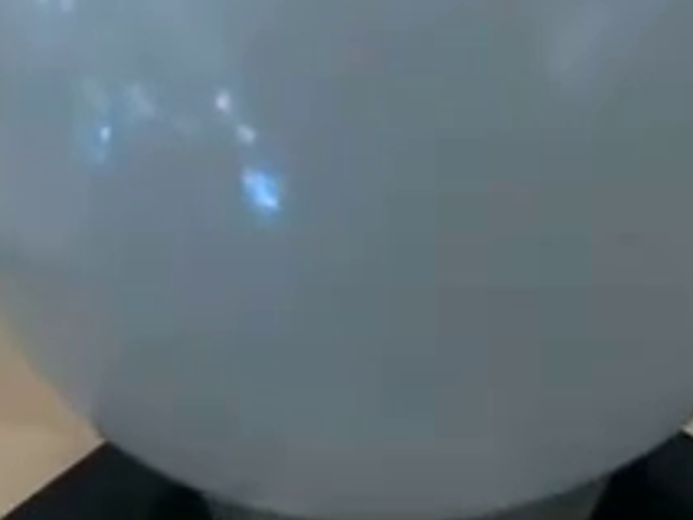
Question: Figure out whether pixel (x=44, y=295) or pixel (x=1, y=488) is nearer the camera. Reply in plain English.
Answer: Of pixel (x=1, y=488) and pixel (x=44, y=295), the lower depth value goes to pixel (x=44, y=295).

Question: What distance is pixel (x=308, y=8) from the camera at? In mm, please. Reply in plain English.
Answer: Along the camera's viewing axis, pixel (x=308, y=8) is 54 mm out.

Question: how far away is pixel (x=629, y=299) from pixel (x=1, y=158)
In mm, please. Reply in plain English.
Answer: The Euclidean distance from pixel (x=1, y=158) to pixel (x=629, y=299) measures 36 mm.

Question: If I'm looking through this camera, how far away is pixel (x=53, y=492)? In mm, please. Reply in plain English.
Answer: The range from the camera to pixel (x=53, y=492) is 79 mm.

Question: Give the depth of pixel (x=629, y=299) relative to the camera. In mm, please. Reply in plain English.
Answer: The camera is separated from pixel (x=629, y=299) by 58 mm.

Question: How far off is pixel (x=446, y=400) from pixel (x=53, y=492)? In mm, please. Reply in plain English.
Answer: The segment joining pixel (x=53, y=492) and pixel (x=446, y=400) has a length of 36 mm.

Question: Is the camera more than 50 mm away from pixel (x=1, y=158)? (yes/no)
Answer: yes

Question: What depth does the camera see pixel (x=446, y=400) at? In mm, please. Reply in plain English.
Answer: Relative to the camera, pixel (x=446, y=400) sits at a depth of 59 mm.

